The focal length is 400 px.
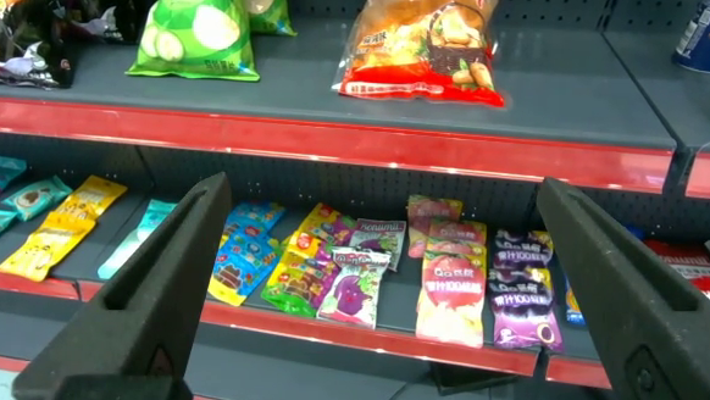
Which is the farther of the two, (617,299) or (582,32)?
(582,32)

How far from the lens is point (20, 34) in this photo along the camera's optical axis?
1.502ft

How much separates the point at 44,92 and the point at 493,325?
2.327ft

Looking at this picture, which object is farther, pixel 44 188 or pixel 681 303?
pixel 44 188

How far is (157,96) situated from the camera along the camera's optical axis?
1.476ft

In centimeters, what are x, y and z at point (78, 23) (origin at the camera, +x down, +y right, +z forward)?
(-24.0, -37.6, 55.2)

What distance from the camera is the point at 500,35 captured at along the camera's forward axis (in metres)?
0.562

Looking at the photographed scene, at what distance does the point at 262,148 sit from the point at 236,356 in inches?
30.22

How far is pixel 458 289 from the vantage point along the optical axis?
2.258 ft

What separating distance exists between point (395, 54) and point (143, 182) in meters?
0.779

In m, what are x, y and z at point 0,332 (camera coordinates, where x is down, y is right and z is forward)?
(0.395, -1.057, 1.199)

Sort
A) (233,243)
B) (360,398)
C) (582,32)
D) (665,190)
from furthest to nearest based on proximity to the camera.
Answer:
(360,398) → (233,243) → (582,32) → (665,190)

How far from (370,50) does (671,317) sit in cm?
40.3

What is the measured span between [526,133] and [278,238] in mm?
551

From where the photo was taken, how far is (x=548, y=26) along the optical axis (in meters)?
0.576

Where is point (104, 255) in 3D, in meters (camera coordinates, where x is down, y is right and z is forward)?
(0.114, -0.511, 0.818)

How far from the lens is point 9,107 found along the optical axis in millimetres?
477

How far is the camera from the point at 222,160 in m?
0.885

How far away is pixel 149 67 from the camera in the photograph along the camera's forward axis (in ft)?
1.599

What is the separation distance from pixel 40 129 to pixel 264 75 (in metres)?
0.268

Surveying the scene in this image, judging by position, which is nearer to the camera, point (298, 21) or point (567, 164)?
point (567, 164)

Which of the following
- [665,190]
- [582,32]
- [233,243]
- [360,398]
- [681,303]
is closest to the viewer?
[681,303]

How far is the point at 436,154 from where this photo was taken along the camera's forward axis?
15.48 inches
